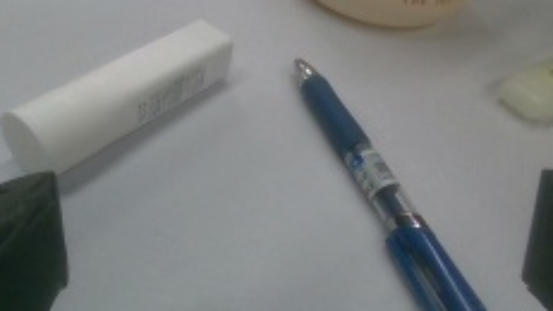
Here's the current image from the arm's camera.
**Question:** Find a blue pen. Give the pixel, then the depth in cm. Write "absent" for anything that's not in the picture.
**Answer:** (405, 233), 16.5 centimeters

